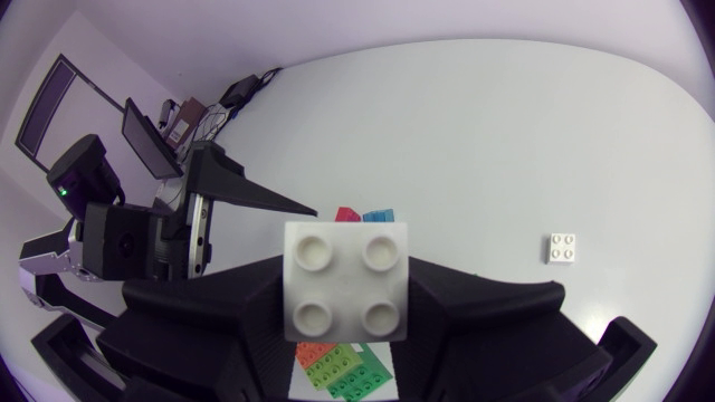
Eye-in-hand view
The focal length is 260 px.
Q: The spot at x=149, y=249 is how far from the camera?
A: ~12.5 centimeters.
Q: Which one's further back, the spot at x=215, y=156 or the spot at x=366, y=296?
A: The spot at x=215, y=156.
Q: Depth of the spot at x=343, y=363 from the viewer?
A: ~22.0 centimeters.
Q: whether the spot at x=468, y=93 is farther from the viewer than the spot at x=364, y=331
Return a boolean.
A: True
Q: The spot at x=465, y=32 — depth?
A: ~44.8 centimeters.
